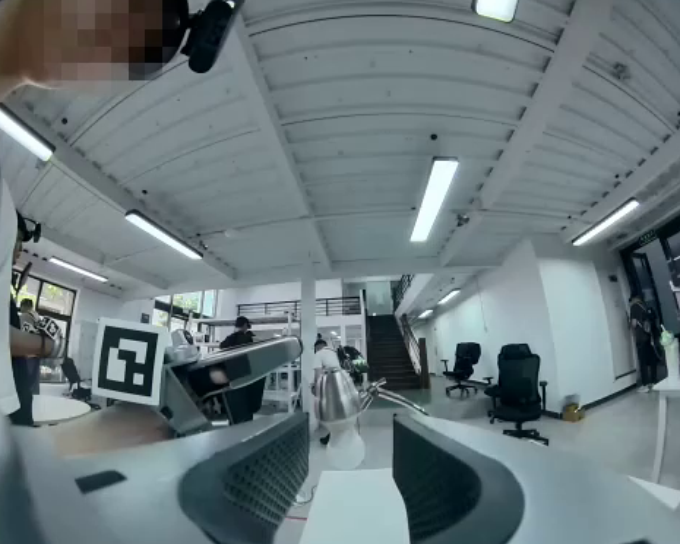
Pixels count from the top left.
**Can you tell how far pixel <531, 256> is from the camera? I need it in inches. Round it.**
~108 inches

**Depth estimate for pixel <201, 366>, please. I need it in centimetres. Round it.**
~17 centimetres

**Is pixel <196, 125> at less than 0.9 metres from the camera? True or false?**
False

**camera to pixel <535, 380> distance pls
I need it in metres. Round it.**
~1.76 metres

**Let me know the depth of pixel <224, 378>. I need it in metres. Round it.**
~0.17 metres

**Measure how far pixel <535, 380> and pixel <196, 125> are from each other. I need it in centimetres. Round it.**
~406 centimetres

